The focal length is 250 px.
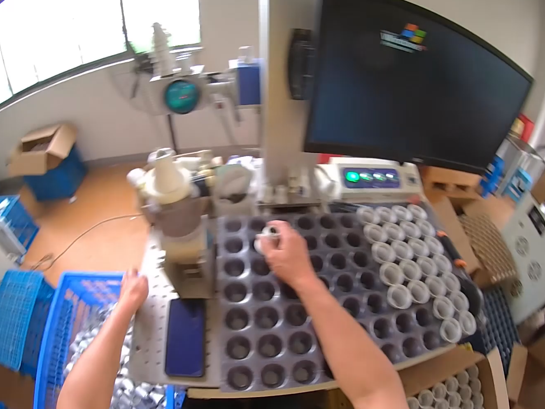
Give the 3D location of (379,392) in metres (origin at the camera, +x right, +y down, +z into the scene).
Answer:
(0.161, 0.258, 0.260)

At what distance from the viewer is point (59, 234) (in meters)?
1.566

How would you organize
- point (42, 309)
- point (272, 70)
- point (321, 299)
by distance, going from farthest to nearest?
point (42, 309)
point (272, 70)
point (321, 299)

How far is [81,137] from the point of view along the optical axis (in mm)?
1655

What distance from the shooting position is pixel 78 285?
908 mm

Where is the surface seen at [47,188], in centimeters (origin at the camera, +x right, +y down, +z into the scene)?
(-206.1, -20.1, 165.1)

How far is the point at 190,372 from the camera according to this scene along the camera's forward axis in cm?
35.9

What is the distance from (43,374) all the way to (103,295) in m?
0.542

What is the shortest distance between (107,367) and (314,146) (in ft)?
1.719

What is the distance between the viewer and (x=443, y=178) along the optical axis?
81.32 inches

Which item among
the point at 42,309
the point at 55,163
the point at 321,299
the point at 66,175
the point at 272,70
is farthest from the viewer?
the point at 66,175

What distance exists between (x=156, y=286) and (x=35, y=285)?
1.063m

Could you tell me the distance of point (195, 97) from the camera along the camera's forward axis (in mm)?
516

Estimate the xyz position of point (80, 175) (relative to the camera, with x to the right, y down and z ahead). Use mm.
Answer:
(-1668, -296, 1744)

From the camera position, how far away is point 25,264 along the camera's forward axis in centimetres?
108.3

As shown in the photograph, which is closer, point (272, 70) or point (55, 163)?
point (272, 70)

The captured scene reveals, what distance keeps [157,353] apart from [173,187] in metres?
0.320

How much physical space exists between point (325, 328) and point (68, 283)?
115.9 centimetres

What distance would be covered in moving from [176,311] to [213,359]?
0.128 metres

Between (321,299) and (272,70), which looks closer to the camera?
(321,299)

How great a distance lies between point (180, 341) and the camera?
1.302ft

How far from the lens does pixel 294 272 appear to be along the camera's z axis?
0.416 m
